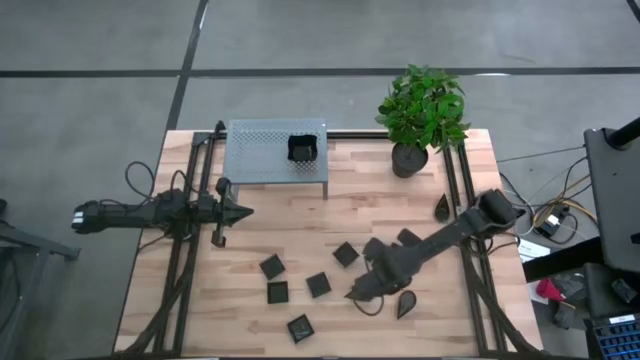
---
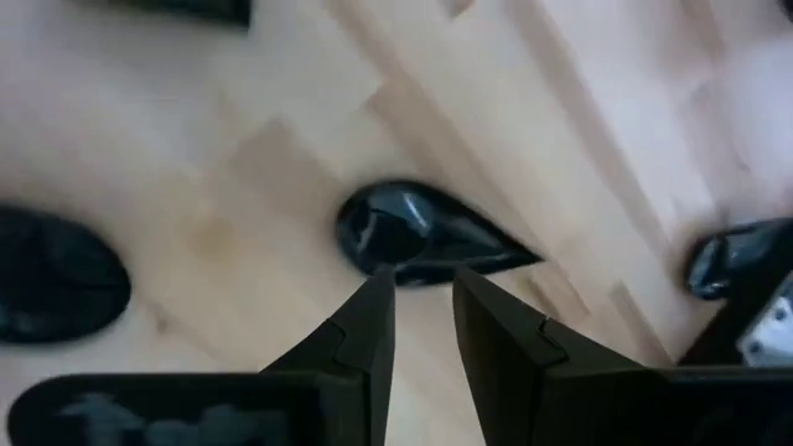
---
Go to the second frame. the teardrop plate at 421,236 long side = 84 millimetres
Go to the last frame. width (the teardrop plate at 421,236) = 44 millimetres
